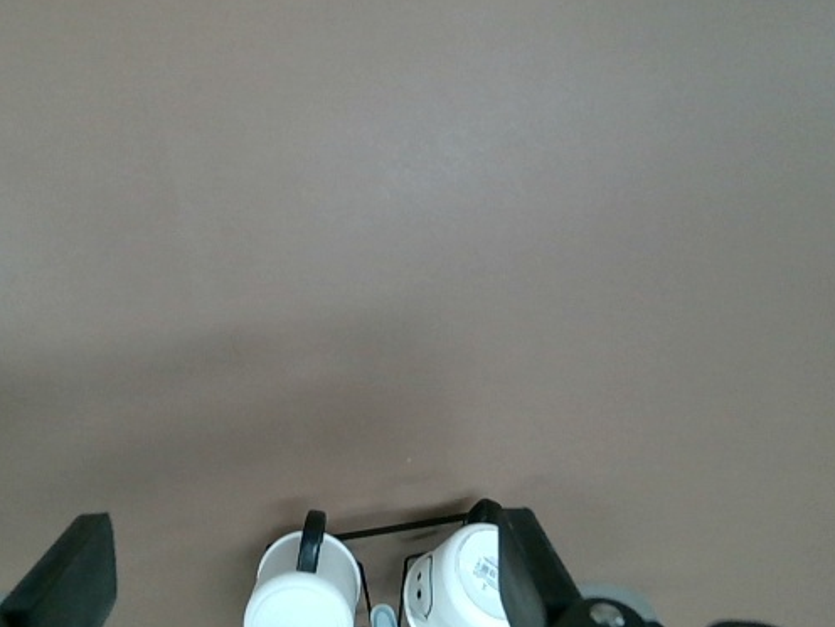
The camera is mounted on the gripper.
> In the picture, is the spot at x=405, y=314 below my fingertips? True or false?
false
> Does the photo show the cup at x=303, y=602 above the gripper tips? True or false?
false
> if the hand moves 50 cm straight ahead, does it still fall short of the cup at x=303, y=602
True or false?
false
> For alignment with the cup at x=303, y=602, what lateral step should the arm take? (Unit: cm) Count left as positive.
2.3
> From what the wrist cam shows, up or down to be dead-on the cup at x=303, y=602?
down
